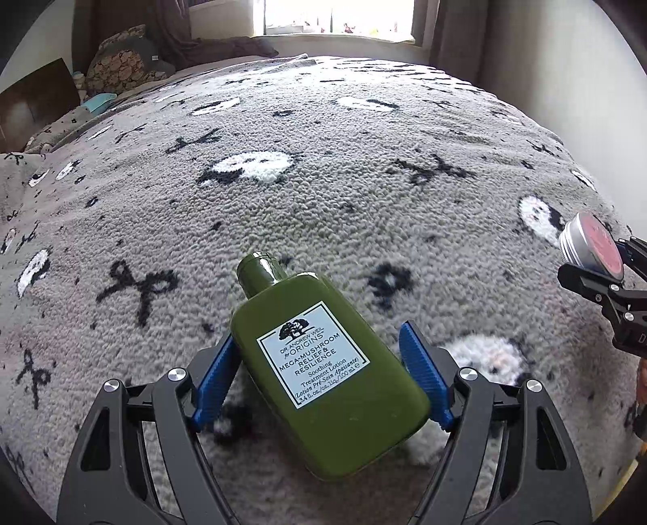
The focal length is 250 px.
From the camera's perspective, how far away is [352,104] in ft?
1.052

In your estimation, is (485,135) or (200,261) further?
(485,135)

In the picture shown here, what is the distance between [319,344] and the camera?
8.4cm

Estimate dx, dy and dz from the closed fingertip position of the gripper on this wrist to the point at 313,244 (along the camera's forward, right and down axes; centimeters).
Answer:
(3.0, -0.6, -4.5)

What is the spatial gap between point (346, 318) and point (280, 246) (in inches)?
3.36

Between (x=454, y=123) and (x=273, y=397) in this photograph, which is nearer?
(x=273, y=397)

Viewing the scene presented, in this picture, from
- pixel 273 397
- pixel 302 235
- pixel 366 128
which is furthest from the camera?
pixel 366 128

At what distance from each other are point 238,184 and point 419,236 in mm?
153

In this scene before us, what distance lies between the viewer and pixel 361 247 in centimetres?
15.9

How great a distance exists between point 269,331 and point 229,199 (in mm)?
141

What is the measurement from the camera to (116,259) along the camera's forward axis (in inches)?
6.03

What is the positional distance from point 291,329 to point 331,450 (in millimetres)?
46

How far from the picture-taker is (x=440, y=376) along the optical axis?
0.073 metres

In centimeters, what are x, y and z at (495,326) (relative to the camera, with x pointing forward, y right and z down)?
(12.3, 10.5, 4.1)

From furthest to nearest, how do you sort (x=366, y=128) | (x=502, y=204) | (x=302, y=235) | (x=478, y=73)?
(x=478, y=73), (x=366, y=128), (x=502, y=204), (x=302, y=235)

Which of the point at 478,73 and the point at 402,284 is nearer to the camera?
the point at 402,284

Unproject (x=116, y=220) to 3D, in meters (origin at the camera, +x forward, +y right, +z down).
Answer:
(0.180, -0.205, -0.039)

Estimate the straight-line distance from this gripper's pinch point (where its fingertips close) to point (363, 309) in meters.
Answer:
0.023

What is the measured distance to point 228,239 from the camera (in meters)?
0.164

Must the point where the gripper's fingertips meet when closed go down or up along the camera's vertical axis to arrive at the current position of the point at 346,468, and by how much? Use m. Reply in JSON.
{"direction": "down", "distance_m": 0.030}

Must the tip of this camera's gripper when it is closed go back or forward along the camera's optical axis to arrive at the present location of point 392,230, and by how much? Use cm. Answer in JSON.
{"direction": "forward", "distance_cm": 3.7}

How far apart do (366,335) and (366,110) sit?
13.09 inches

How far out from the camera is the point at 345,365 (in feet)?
0.257

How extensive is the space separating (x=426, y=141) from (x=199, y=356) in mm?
303

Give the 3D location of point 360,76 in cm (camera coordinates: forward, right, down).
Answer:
(46.3, 8.4, -42.8)

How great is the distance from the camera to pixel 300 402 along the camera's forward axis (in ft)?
0.234

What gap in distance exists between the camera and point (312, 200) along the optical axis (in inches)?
7.33
